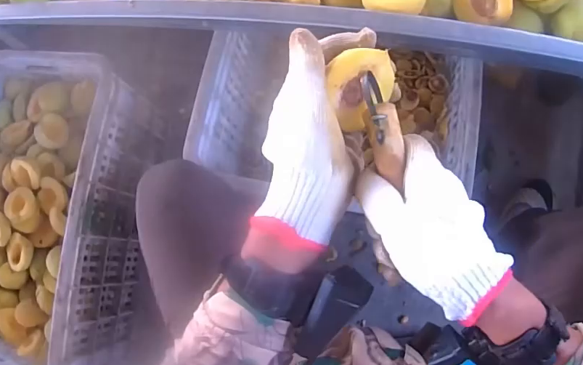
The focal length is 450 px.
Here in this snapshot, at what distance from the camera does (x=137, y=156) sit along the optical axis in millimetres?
749

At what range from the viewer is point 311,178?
0.277 metres

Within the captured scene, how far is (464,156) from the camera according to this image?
519 mm

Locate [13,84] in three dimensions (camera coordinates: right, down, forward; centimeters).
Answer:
(-53.7, -17.4, 72.4)

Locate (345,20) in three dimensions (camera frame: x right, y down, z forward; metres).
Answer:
(0.047, -0.140, 0.369)

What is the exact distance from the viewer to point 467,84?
528 mm

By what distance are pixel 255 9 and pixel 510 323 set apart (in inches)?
12.99

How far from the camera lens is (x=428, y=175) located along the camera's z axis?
278mm

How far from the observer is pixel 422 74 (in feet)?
2.289

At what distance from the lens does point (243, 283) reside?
294 millimetres

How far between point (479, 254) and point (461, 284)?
2.2cm

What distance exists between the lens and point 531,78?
750 mm

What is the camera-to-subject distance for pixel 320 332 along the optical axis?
0.298 m

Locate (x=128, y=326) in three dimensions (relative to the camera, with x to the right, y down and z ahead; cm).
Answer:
(-30.5, 27.8, 77.6)

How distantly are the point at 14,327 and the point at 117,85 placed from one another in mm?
441
